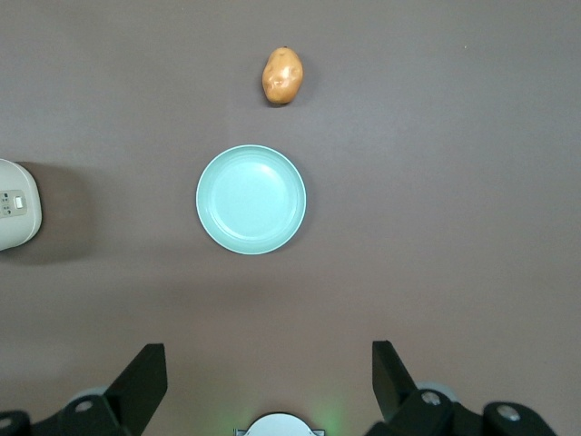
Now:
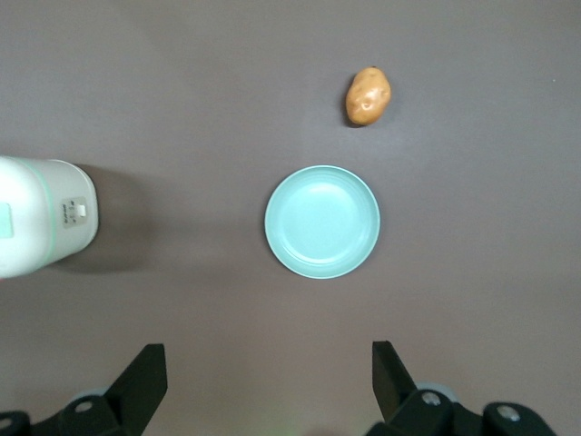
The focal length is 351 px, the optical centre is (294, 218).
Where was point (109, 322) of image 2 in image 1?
[62, 310]
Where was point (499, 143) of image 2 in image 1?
[418, 111]
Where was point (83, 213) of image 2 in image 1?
[20, 205]
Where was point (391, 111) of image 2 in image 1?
[310, 88]
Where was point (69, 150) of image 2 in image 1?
[9, 149]
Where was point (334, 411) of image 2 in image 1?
[284, 384]
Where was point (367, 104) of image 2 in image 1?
[279, 82]
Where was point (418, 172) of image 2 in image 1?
[341, 145]
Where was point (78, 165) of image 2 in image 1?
[17, 162]
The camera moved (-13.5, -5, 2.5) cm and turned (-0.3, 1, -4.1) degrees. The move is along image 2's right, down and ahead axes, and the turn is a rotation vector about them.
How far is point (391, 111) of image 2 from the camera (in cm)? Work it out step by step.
Match in image 1: (310, 88)
Lens distortion: small
With the camera's turn undone = (310, 88) rotated by (0.3, -1, 4.1) degrees = (313, 87)
Shift in x = 313 − 391 = -78 px
Pixels from centre = 313 − 294 = 19 px
Depth = (focal length × move right − pixels from centre × move ahead) / shift = (351 × (-13.5) − 19 × 2.5) / (-78) = (-4738.5 − 47.5) / (-78) = -4786 / (-78) = 61.4 cm
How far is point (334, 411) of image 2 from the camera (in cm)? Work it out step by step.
Match in image 1: (284, 384)
Lens distortion: small
With the camera's turn undone = (284, 384) rotated by (0.3, -1, 4.1) degrees = (266, 381)
Shift in x = 266 − 334 = -68 px
Pixels from centre = 266 − 294 = -28 px
Depth = (focal length × move right − pixels from centre × move ahead) / shift = (351 × (-13.5) − (-28) × 2.5) / (-68) = (-4738.5 − (-70)) / (-68) = -4668.5 / (-68) = 68.7 cm
